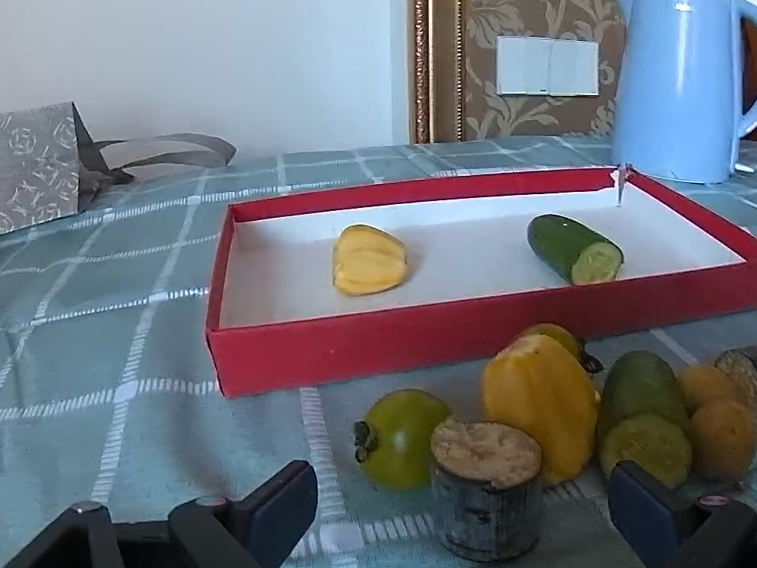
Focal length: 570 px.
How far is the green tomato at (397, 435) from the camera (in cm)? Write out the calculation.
Actual size ≈ 3.4 cm
Edge pixels: (382, 487), (411, 389)
Size in pixels = √((411 - 382)² + (487 - 389)²) = 102 px
Distance from the camera = focal length · actual size / size in pixels = 570 · 3.4 / 102 = 19.0 cm
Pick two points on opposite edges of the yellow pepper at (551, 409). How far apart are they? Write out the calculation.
Actual size ≈ 4.9 cm
Edge pixels: (498, 354), (593, 452)
Size in pixels = √((593 - 498)² + (452 - 354)²) = 136 px
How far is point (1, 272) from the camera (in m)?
0.363
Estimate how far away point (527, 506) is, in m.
0.156
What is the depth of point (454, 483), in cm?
15.2
